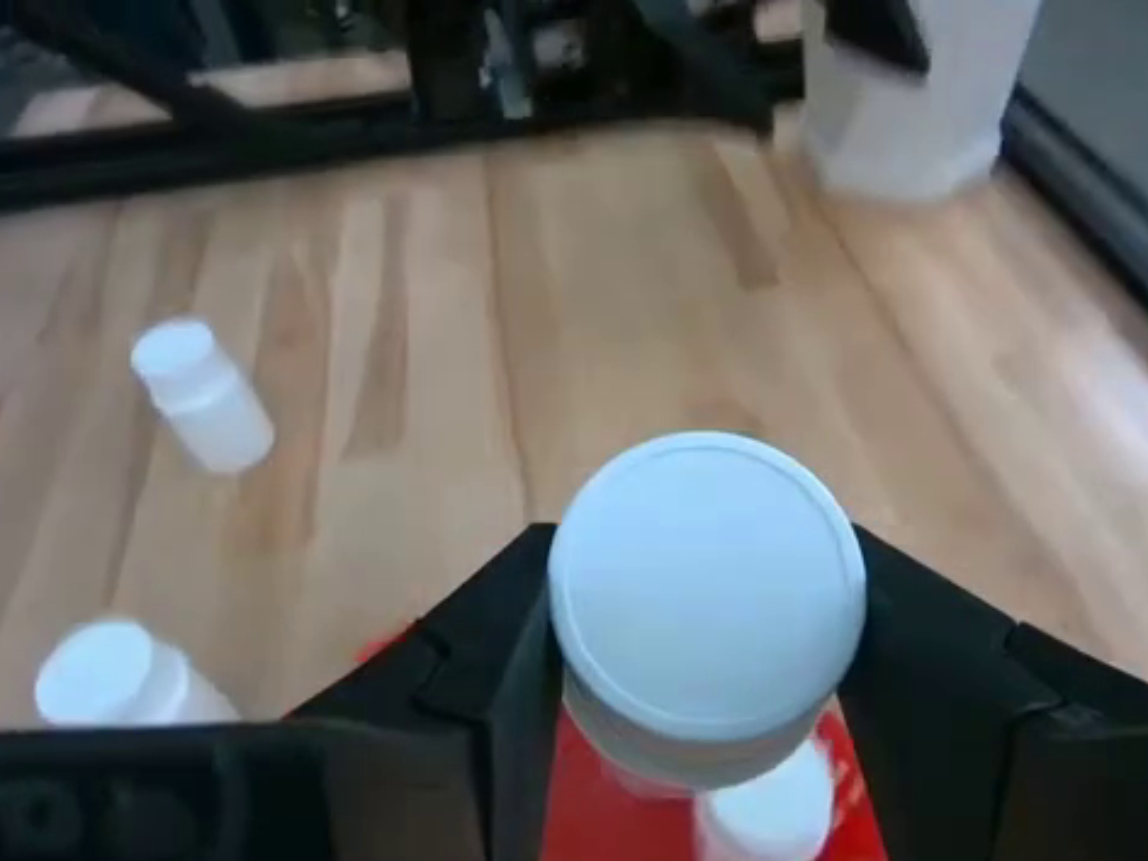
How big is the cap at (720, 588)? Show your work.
Real size ~ 3.5 cm
Edge pixels: (550, 588), (864, 588)
Size in pixels = 864 - 550 = 314 px
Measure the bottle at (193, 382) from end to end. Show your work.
Real size ~ 7.8 cm
Edge pixels: (154, 326), (251, 465)
Size in pixels = sqrt((251 - 154)**2 + (465 - 326)**2) = 169 px
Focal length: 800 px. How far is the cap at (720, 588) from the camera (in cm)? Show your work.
Depth = focal length * real size / size in pixels = 800 * 3.5 / 314 = 8.9 cm
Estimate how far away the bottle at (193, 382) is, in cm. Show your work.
Depth = focal length * real size / size in pixels = 800 * 7.8 / 169 = 36.9 cm
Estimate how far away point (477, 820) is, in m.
0.063
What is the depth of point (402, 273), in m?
0.491
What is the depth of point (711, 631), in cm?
8.4
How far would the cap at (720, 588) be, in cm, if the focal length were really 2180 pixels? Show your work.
Depth = focal length * real size / size in pixels = 2180 * 3.5 / 314 = 24.3 cm
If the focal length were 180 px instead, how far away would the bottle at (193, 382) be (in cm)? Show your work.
Depth = focal length * real size / size in pixels = 180 * 7.8 / 169 = 8.3 cm
